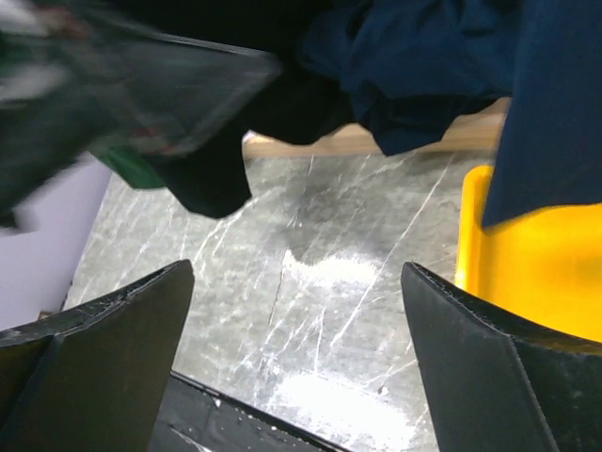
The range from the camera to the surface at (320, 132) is 0.500 metres.
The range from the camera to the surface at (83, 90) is 0.207 metres.
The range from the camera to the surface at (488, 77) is 0.345 metres.
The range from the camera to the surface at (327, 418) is 0.439 metres.
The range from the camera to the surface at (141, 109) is 0.198 metres.
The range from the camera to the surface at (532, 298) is 0.376 metres.
